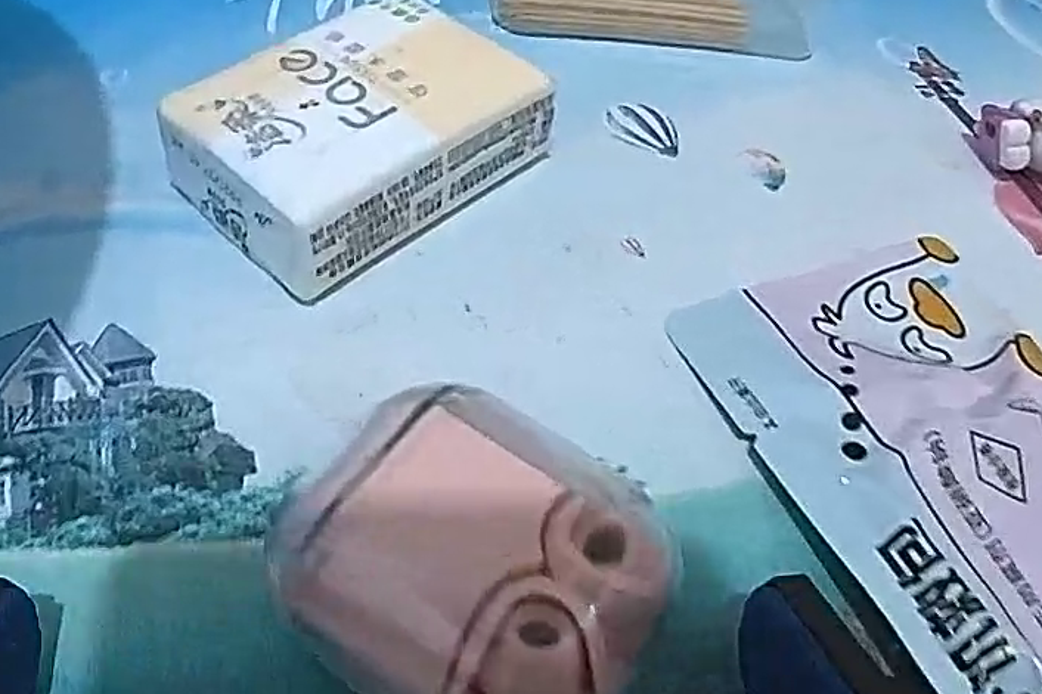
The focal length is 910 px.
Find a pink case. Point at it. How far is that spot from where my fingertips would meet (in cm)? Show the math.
Where the fingertips would meet: pixel (387, 567), depth ≈ 13.1 cm
Pink case: pixel (470, 570), depth ≈ 9.9 cm
Forward = object depth - fingertip depth = 9.9 - 13.1 = -3.2 cm
Right of the fingertips ≈ 0.9 cm
Down from the fingertips ≈ -0.8 cm
Straight-line distance = sqrt(forward^2 + right^2 + down^2) = sqrt((-3.2)^2 + 0.9^2 + (-0.8)^2) = 3.4 cm
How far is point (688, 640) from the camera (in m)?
0.119
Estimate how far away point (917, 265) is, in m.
0.168
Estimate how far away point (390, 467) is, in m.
0.107
